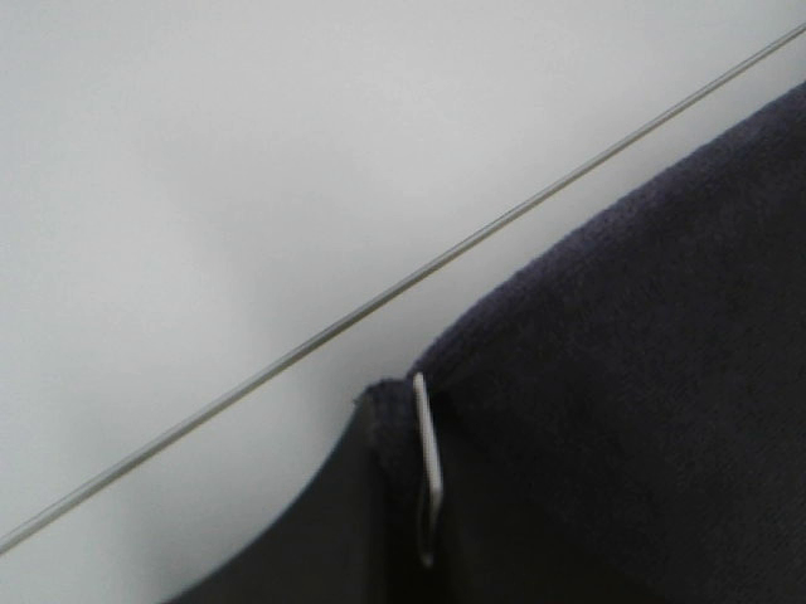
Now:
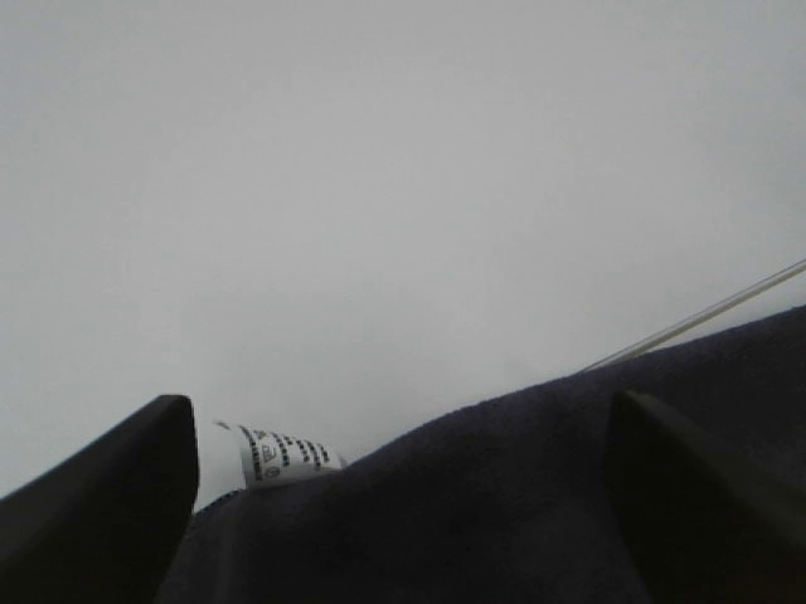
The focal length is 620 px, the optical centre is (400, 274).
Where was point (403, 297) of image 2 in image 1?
[342, 158]
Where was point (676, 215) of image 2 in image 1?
[595, 50]
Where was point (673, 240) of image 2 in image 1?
[590, 76]
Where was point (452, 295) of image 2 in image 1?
[388, 151]
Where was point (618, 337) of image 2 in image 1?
[540, 176]
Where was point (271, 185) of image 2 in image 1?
[194, 50]
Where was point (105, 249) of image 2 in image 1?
[37, 136]
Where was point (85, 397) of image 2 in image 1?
[55, 282]
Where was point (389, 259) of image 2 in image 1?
[325, 121]
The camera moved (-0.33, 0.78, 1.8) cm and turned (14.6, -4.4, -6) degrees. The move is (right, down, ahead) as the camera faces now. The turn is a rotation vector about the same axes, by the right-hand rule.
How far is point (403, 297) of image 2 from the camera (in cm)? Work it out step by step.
Match in image 1: (342, 158)
Lens distortion: small
Without the rotation = (342, 158) rotated by (-14.6, 4.4, 6) degrees = (394, 314)
Parallax in y = 314 − 297 = 17 px
Pixels from centre = 314 − 274 = 40 px
Depth = (focal length × move down − pixels from centre × move ahead) / parallax = (620 × 0.78 − 40 × 1.8) / 17 = (483.6 − 72) / 17 = 411.6 / 17 = 24.2 cm
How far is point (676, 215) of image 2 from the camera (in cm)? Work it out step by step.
Match in image 1: (595, 50)
Lens distortion: small
Without the rotation = (595, 50) rotated by (-14.6, 4.4, 6) degrees = (651, 236)
Parallax in x = 651 − 676 = -25 px
Pixels from centre = 651 − 400 = 251 px
Depth = (focal length × move right − pixels from centre × move ahead) / parallax = (620 × (-0.33) − 251 × 1.8) / (-25) = (-204.6 − 451.8) / (-25) = -656.4 / (-25) = 26.3 cm
